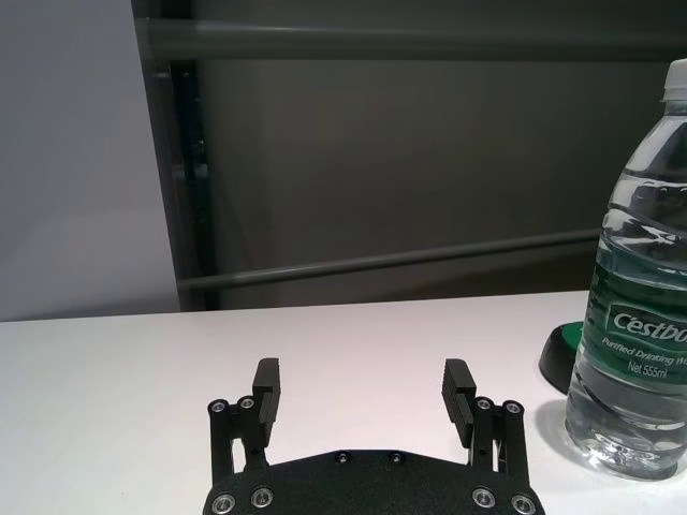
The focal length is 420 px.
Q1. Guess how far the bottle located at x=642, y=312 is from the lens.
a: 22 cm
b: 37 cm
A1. a: 22 cm

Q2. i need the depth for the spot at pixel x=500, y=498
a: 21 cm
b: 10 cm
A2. b: 10 cm

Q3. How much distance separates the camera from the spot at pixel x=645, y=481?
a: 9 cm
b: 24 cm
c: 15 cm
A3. b: 24 cm

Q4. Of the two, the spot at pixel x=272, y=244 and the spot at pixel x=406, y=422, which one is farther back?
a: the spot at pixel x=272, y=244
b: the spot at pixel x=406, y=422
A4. a: the spot at pixel x=272, y=244

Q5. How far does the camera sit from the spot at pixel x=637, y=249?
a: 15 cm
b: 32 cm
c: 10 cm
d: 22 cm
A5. d: 22 cm

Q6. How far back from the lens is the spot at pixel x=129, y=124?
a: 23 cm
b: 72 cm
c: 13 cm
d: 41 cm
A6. d: 41 cm

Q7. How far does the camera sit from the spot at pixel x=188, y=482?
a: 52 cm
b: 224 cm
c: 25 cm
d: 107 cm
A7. c: 25 cm

